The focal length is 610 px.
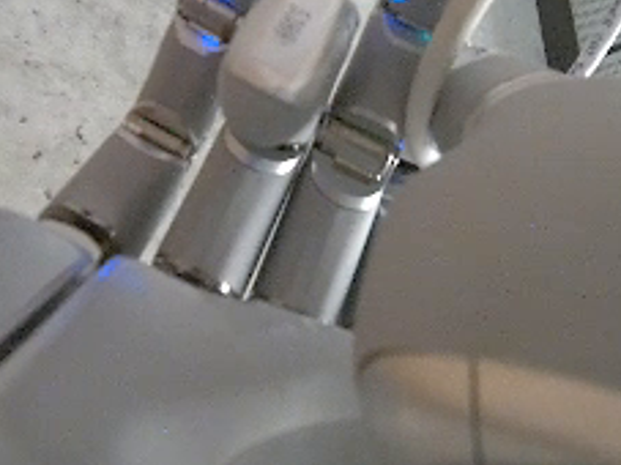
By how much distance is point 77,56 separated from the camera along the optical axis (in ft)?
1.728

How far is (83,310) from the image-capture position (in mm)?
71

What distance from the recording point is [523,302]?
58 mm

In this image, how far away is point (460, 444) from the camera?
0.056 metres

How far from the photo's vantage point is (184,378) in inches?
2.64

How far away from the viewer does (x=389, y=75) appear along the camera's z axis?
0.105 meters

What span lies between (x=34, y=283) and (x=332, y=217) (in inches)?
2.07

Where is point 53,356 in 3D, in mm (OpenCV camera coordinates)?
(-27, 12, 65)

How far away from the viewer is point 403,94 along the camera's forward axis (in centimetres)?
10.4

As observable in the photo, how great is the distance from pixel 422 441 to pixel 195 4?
0.093 meters

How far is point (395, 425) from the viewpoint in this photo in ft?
0.195

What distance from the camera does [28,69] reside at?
493 mm

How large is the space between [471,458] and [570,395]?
0.010 m

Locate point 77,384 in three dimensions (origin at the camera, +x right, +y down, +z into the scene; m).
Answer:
(-0.024, 0.014, 0.064)

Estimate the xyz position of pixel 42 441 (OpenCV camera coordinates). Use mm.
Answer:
(-25, 18, 58)
